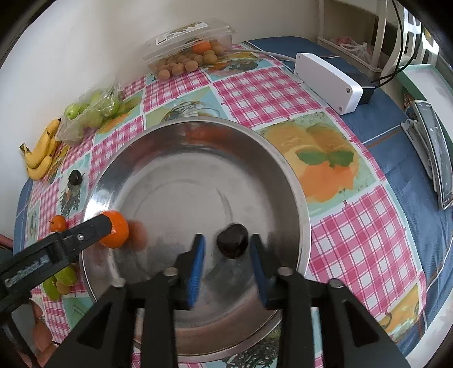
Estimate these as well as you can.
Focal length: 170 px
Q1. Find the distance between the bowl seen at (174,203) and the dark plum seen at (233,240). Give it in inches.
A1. That's roughly 3 in.

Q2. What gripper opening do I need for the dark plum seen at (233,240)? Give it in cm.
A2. Roughly 3 cm.

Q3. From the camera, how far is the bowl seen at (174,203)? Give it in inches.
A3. Maybe 7 in.

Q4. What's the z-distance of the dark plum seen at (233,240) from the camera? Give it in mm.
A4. About 126 mm from the camera.

